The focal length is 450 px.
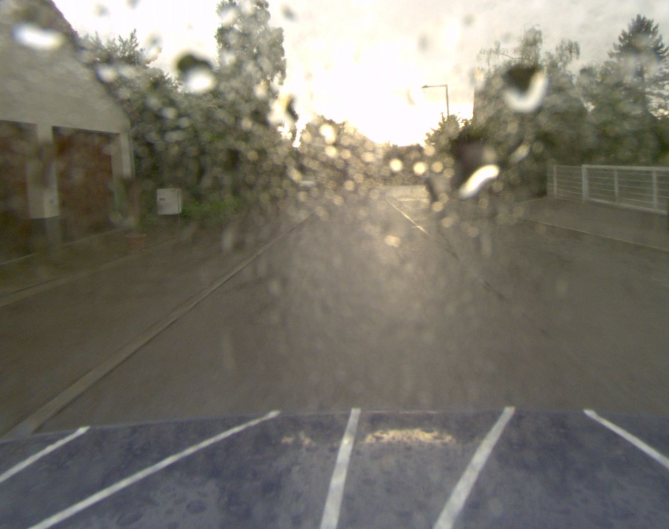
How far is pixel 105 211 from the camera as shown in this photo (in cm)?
1303

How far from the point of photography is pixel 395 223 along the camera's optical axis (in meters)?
16.1

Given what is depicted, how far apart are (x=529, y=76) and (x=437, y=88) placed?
21.2 ft

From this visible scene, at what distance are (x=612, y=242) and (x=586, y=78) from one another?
23644 mm

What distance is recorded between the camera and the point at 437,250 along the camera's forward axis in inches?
396

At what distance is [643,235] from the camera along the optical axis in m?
10.5

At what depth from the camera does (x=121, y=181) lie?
43.7ft

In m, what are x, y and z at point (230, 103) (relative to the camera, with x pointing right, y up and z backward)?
(-6.92, 10.80, -29.45)

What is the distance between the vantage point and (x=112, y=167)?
43.7ft

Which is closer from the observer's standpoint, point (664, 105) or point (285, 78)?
point (285, 78)

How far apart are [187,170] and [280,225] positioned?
11.7ft

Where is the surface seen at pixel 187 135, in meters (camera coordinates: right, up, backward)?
(-4.74, 4.21, -14.52)

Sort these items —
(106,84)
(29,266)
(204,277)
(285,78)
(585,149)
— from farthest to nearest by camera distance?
1. (285,78)
2. (585,149)
3. (106,84)
4. (29,266)
5. (204,277)

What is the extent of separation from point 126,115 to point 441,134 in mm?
24790

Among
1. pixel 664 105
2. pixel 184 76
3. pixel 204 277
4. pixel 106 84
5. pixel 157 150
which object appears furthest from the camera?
pixel 664 105

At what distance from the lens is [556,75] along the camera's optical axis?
27771mm

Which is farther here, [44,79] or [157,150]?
[157,150]

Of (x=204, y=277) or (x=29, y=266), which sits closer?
(x=204, y=277)

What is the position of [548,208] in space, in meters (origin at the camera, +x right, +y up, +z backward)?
(8.40, 2.20, -17.21)

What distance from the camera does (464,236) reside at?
12.0m

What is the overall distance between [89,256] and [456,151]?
27.3 metres

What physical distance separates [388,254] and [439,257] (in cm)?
109

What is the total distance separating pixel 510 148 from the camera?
103 feet
